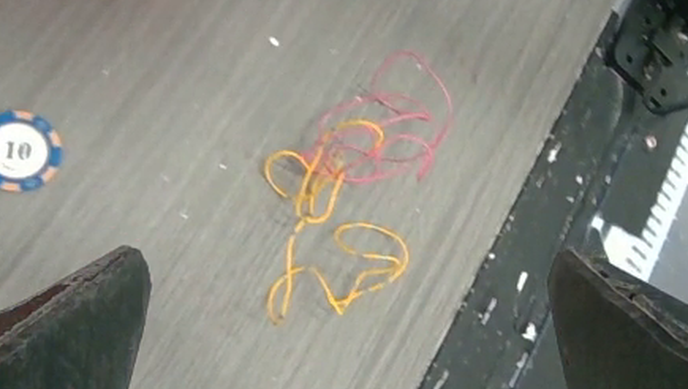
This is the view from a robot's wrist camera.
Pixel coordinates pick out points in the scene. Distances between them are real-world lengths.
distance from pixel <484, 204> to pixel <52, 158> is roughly 10 inches
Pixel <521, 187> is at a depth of 18 inches.
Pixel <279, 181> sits 16 inches from the camera.
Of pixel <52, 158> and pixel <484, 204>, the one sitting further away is pixel <484, 204>.
